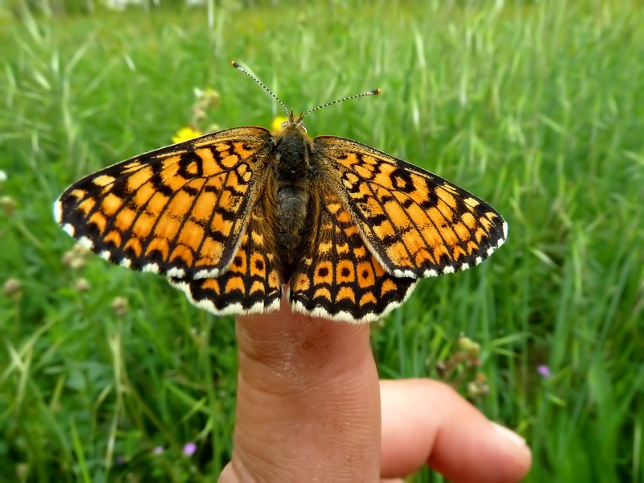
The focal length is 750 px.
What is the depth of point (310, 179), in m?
0.079
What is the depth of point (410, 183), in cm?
7.7
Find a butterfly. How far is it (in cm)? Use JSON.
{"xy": [282, 220], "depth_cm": 7.5}
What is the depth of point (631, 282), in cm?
9.9
